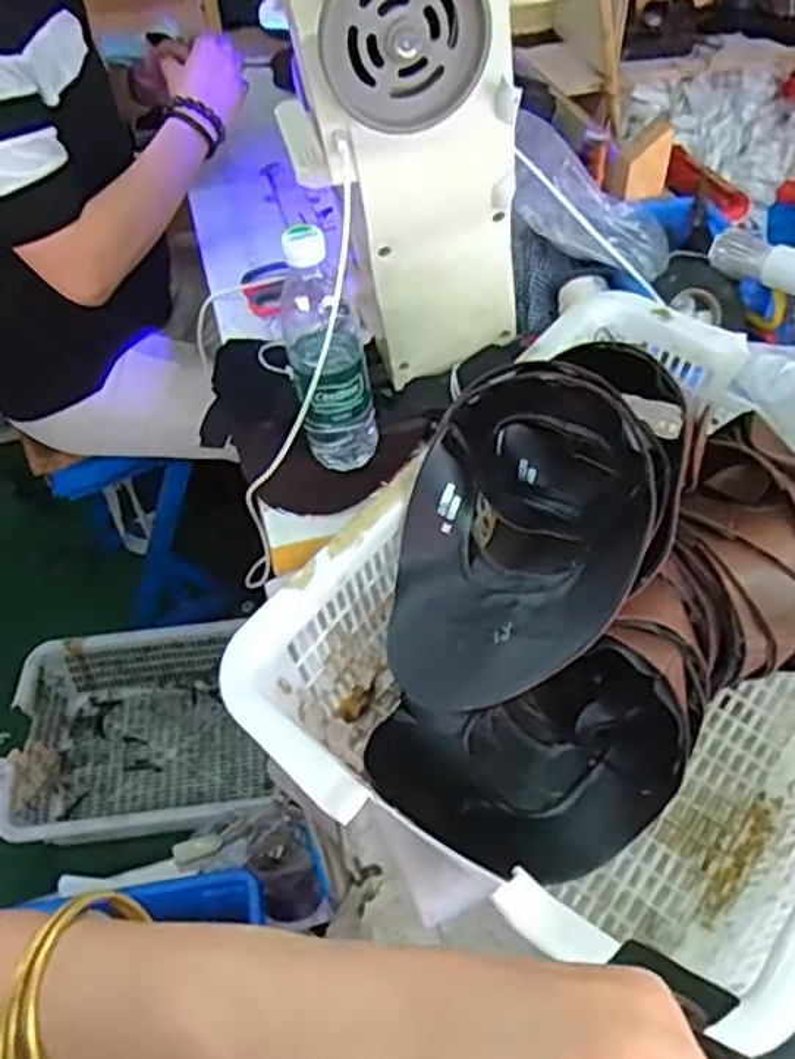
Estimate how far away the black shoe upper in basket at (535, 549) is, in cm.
54.3
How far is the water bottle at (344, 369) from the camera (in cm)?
73.1
